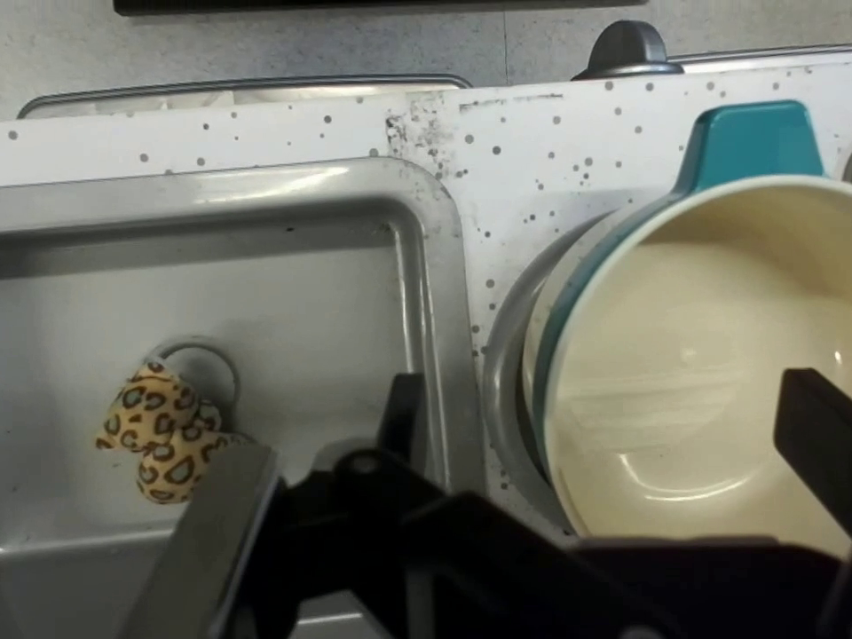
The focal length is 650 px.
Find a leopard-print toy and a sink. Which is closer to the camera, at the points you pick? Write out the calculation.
Leopard-print toy: pixel (162, 426), depth: about 27.9 cm
Sink: pixel (8, 213), depth: about 22.6 cm
Comparison: 22.6 < 27.9
Answer: sink
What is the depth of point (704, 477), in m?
0.21
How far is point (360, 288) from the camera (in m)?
0.32
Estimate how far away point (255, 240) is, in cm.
30.6
